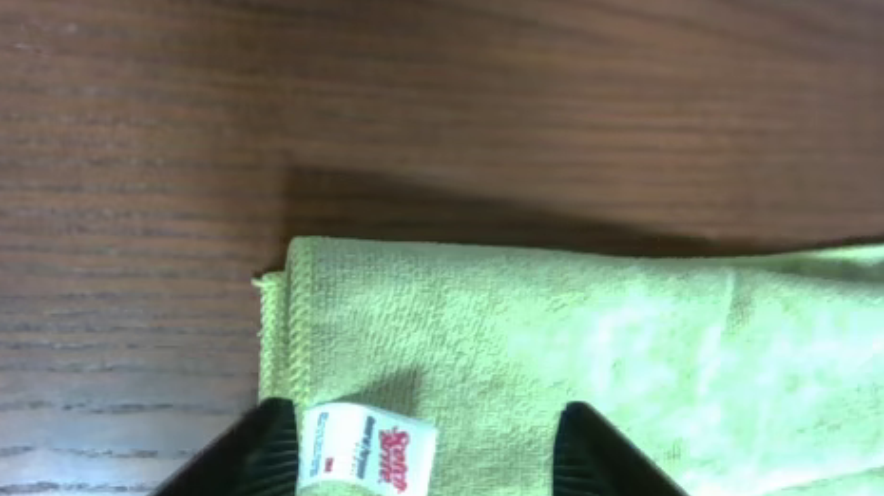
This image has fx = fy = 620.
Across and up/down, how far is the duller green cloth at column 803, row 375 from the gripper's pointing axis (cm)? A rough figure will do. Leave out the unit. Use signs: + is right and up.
13, -7
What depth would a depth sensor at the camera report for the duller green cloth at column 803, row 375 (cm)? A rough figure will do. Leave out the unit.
21
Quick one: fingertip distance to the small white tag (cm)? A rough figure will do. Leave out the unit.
7
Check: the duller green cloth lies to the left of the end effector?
No
